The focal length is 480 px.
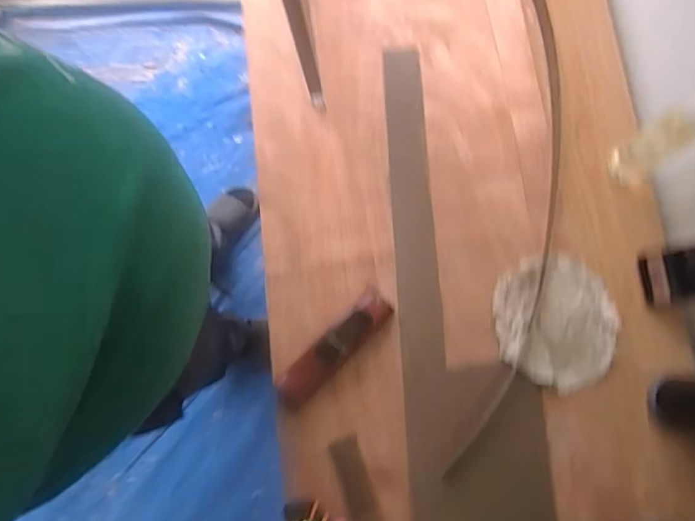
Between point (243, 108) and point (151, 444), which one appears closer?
point (151, 444)

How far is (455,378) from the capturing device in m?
0.676

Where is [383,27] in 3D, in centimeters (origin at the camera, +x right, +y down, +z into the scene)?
(5.8, -37.6, 77.2)

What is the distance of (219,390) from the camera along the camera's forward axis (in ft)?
4.235

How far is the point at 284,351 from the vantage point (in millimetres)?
660

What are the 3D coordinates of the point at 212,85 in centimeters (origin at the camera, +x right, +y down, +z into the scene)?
(-40.4, -52.4, 144.1)

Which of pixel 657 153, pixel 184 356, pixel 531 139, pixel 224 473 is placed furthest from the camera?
pixel 224 473

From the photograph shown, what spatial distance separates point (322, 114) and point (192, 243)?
1.533 ft

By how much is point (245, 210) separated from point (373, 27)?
0.668m

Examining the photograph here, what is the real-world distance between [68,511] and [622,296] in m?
1.324

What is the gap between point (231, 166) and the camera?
1.395 m

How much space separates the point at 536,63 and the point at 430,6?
19.9cm

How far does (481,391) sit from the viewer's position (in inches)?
26.13

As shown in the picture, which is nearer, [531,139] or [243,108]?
[531,139]

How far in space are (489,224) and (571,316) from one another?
17.4cm

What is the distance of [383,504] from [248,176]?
100.1cm

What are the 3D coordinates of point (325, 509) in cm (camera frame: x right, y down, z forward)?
(-2.9, 32.6, 64.0)

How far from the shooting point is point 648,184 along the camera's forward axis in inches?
28.47

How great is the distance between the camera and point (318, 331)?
667 mm

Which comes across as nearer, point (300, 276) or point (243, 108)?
point (300, 276)

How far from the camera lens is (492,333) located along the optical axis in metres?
0.685

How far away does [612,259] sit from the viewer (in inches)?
28.48

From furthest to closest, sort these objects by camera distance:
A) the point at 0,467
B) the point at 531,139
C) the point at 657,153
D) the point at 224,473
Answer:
1. the point at 224,473
2. the point at 531,139
3. the point at 657,153
4. the point at 0,467
